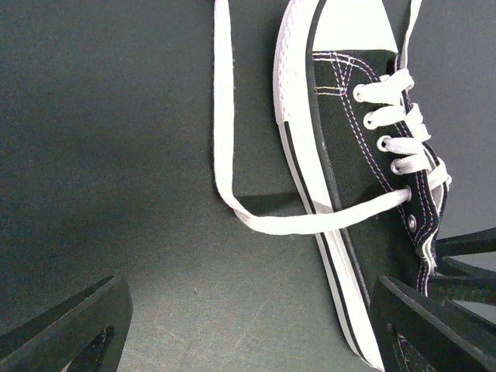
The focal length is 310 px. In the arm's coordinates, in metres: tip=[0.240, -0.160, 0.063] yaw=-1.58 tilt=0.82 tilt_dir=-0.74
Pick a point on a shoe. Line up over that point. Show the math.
Shoe: at (349, 139)
Where the gripper would land: (178, 272)
Offset right in the image: about 0.082 m
Offset up in the image: about 0.070 m
Image right, in the arm's axes = (cos(yaw), sin(yaw)) = (cos(-1.58), sin(-1.58)) = (-0.009, -1.000)
Image up, in the arm's axes = (-sin(yaw), cos(yaw)) = (1.000, -0.009)
Move = offset right * image right + offset up * image up = 0.082 * (-0.009, -1.000) + 0.070 * (1.000, -0.009) = (0.069, -0.083) m
Goal = tip + move = (0.240, -0.160) + (0.069, -0.083) = (0.309, -0.243) m
Length of the move = sqrt(0.069^2 + (-0.083)^2) = 0.108 m
Lined up to begin with (within 0.02 m)? 0.108 >= 0.02, so no
